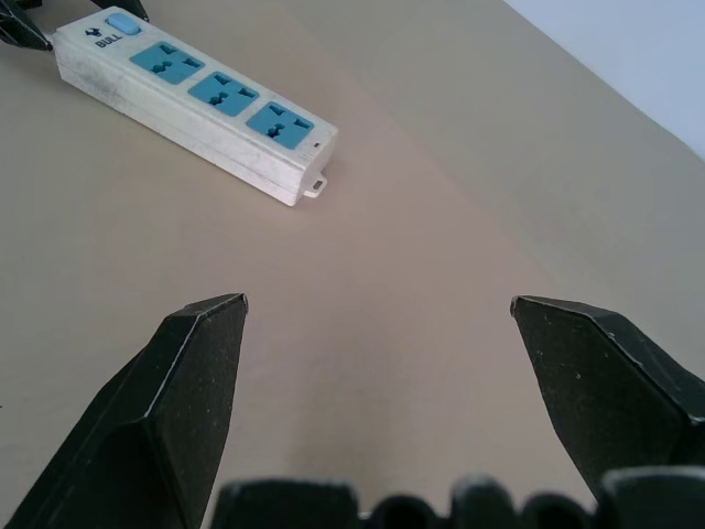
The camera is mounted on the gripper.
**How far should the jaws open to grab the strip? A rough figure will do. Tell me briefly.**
I'd say 56 mm.

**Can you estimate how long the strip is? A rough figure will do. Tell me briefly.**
166 mm.

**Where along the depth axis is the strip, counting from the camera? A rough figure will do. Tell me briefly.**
I'd say 254 mm.

